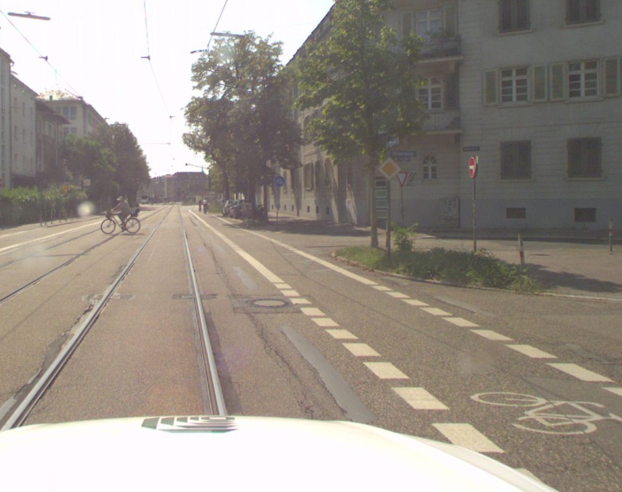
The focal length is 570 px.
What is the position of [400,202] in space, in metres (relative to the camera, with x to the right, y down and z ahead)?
(3.92, -2.13, 28.85)

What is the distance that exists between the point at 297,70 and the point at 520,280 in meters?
8.12

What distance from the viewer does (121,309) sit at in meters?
7.74

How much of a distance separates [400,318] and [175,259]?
308 inches

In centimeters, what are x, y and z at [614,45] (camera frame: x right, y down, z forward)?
(1216, -835, 2671)

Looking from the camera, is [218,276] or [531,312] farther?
[218,276]

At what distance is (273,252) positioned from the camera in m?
16.8

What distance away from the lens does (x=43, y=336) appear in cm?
606

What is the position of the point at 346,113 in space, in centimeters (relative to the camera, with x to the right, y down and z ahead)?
(80, -340, 1514)

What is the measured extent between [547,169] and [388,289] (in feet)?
64.6

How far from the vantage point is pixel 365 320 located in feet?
25.3

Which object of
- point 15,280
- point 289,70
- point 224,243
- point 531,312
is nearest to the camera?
point 531,312

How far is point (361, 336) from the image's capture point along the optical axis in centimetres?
665

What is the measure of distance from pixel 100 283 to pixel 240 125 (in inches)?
1148

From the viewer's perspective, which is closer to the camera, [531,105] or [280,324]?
[280,324]

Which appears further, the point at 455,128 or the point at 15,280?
the point at 455,128

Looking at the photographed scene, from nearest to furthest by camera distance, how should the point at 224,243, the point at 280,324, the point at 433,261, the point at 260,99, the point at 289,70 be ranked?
the point at 280,324
the point at 433,261
the point at 289,70
the point at 224,243
the point at 260,99

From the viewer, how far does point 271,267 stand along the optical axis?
1299 centimetres

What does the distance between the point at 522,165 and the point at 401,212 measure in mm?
5469

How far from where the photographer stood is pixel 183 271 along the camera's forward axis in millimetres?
11946

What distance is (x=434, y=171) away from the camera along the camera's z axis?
29.3 meters

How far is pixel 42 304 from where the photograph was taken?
7848 mm

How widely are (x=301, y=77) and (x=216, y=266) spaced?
628cm
